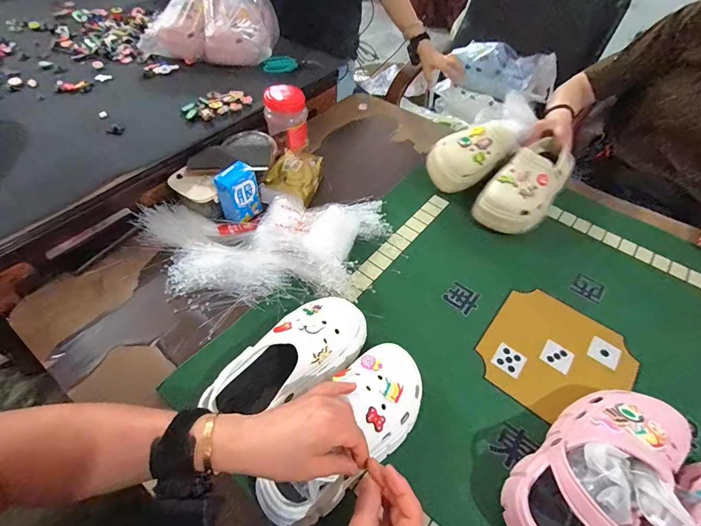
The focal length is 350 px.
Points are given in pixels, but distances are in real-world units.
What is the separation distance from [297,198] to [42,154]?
1.545 ft

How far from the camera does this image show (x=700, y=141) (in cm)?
79.6

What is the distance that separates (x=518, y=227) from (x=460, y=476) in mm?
467

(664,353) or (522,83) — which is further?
(522,83)

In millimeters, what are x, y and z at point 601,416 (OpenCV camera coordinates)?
(308, 189, 435)

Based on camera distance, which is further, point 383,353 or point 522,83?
point 522,83

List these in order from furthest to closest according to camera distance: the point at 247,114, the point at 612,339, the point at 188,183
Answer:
the point at 247,114, the point at 188,183, the point at 612,339

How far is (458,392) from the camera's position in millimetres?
533

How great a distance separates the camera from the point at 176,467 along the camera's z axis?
29.3 cm

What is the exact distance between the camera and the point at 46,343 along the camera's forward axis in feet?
1.790

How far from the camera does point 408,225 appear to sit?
72.6cm

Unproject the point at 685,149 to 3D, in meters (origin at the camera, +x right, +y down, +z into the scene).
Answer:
(0.765, -0.258, 0.809)

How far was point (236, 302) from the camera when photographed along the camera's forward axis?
1.952 ft

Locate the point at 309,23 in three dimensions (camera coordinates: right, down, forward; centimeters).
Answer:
(-13.4, -77.4, 114.4)

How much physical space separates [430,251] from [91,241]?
62.8cm

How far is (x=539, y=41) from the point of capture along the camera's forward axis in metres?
1.219

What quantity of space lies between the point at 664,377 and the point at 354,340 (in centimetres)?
53.2

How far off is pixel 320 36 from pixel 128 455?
126.7 centimetres

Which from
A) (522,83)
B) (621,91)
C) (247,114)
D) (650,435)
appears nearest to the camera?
(650,435)

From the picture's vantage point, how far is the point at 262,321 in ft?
1.913

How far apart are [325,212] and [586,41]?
114.4cm

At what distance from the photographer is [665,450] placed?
0.402m

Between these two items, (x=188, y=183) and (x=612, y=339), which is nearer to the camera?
(x=612, y=339)
